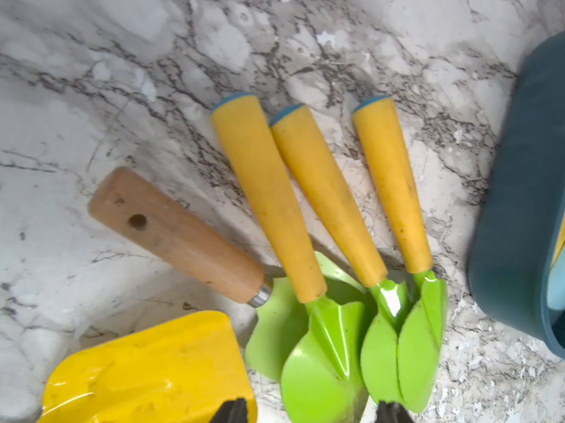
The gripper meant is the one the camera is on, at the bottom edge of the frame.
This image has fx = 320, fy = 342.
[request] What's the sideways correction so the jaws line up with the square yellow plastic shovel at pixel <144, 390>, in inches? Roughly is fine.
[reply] About 3 in to the left, I think.
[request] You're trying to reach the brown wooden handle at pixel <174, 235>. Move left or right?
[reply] Left, as far as I can tell.
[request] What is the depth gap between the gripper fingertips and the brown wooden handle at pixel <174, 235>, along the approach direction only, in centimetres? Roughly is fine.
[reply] It's 6 cm.
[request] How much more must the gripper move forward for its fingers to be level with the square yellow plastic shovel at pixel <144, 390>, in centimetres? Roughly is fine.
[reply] Close to 4 cm.
